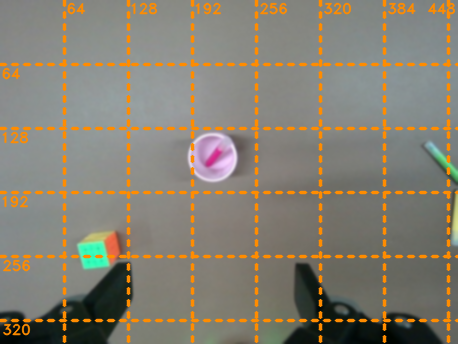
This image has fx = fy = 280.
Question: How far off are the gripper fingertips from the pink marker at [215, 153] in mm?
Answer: 393

